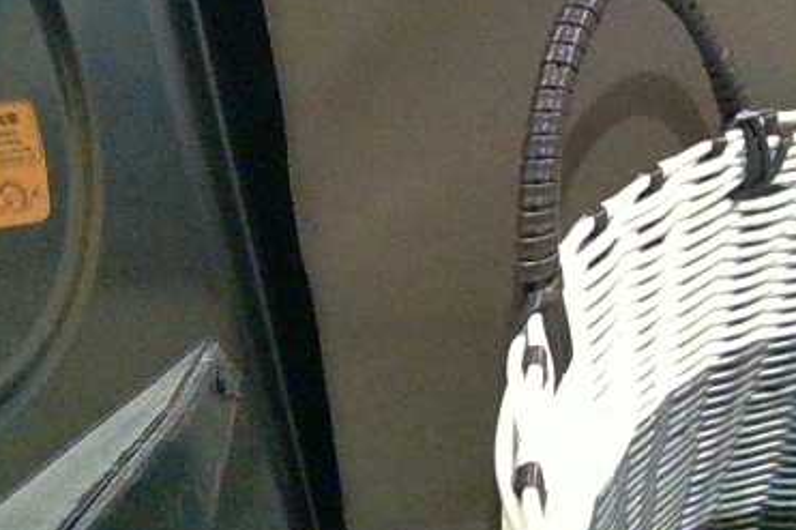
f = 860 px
how far is the woven basket located at x=730, y=488 in front of gripper along the direction its pointing
(Unit: metres)
0.206
What's the straight-line gap from fingertip to the dark arched handle located at x=539, y=187? (Unit: metres)
0.128
left shift needed to align gripper with the woven basket located at x=730, y=488?
no
